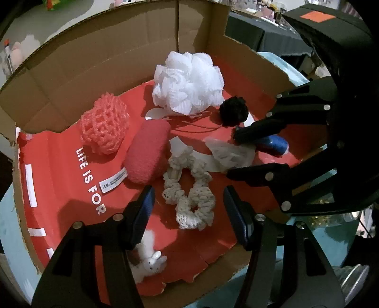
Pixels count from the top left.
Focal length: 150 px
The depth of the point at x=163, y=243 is 12.0 centimetres.
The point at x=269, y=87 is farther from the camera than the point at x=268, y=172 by 7.6 centimetres.
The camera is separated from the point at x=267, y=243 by 5.1 centimetres.
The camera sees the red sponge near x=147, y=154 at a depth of 12.9 centimetres.
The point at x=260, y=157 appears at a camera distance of 17.1 centimetres.
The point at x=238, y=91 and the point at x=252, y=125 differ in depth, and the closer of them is the point at x=252, y=125.
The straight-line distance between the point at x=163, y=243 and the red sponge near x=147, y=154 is 8.8 centimetres.
